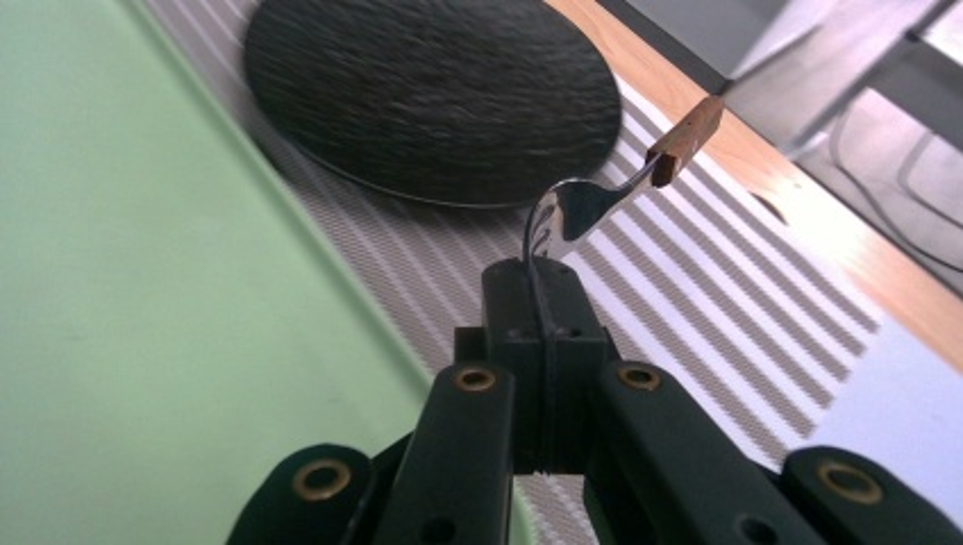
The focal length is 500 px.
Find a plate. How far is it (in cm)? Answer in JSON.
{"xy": [432, 96], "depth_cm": 27.5}
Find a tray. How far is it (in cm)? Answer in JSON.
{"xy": [137, 282], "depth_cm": 18.8}
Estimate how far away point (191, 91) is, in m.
0.242
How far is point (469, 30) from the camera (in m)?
0.313
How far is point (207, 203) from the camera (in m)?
0.213
